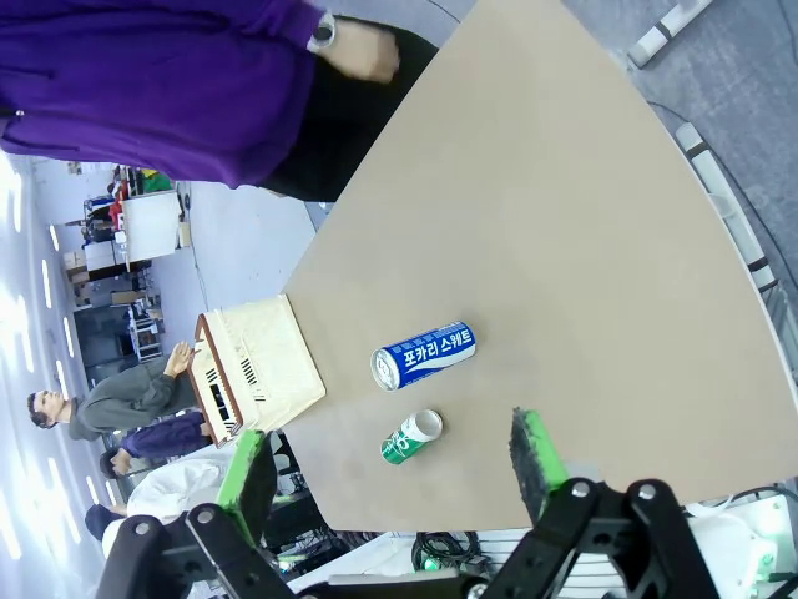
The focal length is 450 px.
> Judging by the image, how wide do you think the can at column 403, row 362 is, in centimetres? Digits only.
4.7
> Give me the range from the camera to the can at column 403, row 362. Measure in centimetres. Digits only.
50.4
